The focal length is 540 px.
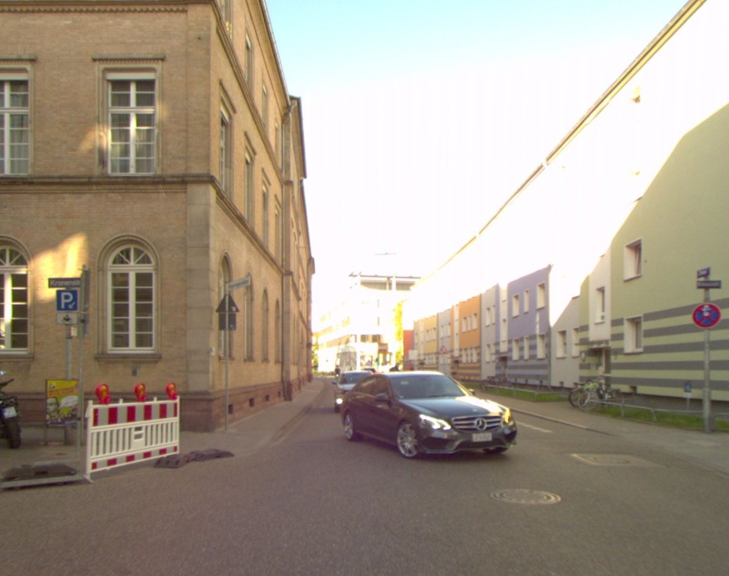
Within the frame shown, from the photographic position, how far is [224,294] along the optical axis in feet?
49.7

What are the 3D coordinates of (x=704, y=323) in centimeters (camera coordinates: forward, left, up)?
(1304, -800, -92)

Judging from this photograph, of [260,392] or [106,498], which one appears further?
[260,392]

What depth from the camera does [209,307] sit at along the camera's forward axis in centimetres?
1255

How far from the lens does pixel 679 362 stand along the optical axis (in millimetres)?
17030

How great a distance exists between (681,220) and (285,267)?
51.1ft

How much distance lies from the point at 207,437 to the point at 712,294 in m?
14.3

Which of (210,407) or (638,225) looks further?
(638,225)

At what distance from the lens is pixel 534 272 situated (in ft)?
103

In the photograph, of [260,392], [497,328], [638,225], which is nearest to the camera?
[260,392]

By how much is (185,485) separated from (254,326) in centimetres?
1097

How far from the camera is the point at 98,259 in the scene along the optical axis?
1272cm

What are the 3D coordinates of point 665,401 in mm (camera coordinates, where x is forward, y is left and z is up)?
(17821, -9948, -3818)

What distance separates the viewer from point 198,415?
39.7ft

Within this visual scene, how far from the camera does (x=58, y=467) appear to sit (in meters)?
8.53

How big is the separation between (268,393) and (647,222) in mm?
14779

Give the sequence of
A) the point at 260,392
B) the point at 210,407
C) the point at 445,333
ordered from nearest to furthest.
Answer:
the point at 210,407 → the point at 260,392 → the point at 445,333

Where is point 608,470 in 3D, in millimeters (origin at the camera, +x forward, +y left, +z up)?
(8488, -3927, -2959)

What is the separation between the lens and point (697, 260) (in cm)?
1660

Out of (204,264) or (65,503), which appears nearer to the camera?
(65,503)

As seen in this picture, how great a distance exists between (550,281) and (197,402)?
2130 centimetres

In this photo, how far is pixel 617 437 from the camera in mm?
13007

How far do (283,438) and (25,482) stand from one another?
23.0 feet
